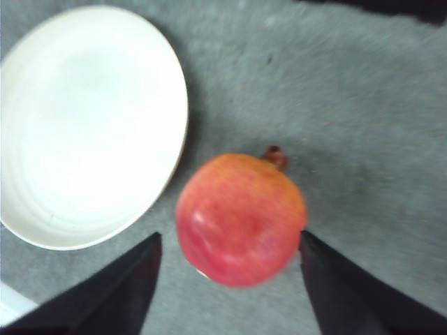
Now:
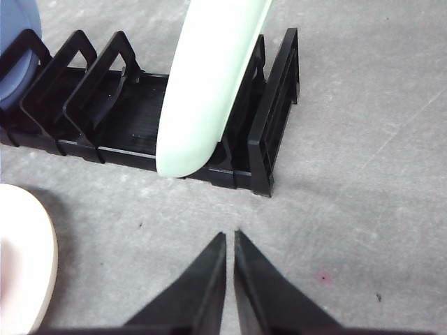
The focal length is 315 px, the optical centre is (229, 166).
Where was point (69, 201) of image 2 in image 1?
[180, 32]
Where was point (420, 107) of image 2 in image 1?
out of view
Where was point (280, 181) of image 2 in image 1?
out of view
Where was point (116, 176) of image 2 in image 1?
[232, 1]
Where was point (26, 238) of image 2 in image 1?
[140, 72]
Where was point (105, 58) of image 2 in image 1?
out of view
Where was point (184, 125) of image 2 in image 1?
out of view
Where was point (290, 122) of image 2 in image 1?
out of view
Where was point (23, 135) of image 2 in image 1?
out of view
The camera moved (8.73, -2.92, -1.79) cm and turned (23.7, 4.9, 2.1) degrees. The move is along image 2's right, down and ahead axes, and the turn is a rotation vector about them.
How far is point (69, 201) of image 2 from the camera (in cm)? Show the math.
In image 1: (180, 32)
Lens distortion: small
With the camera's turn undone = (180, 32) rotated by (-23.7, -4.9, -2.1) degrees = (154, 171)
Disparity in x = 154 - 69 = 85 px
Pixels from centre = 154 - 229 = -75 px
Depth = (focal length · move right - pixels from centre · move ahead) / disparity = (315 · 8.73 - (-75) · (-1.79)) / 85 = (2749.95 - 134.25) / 85 = 2615.7 / 85 = 30.8 cm
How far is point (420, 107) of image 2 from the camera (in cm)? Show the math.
In image 1: out of view, so can't triangulate
Depth by eye ≈ 28.5 cm
